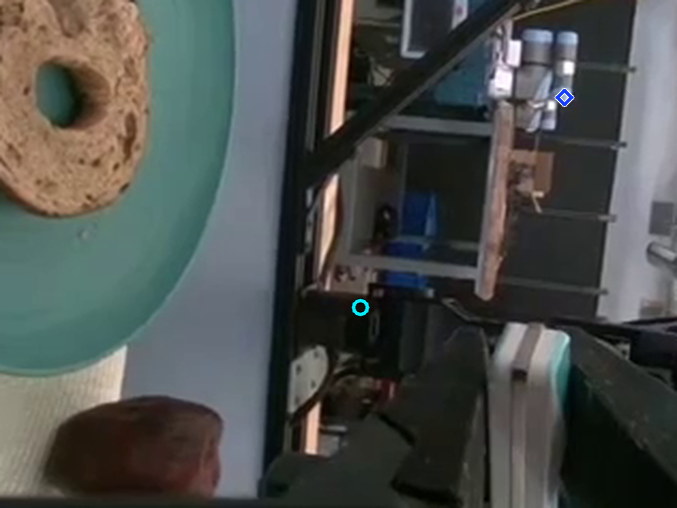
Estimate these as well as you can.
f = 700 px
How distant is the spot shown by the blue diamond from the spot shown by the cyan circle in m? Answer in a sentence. The distance of the spot shown by the cyan circle from the spot shown by the blue diamond is about 2.38 metres.
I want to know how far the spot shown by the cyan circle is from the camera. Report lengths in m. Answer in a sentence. The spot shown by the cyan circle has a depth from the camera of 0.64 metres.
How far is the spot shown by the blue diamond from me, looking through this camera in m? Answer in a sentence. Relative to the camera, the spot shown by the blue diamond sits at a depth of 2.73 metres.
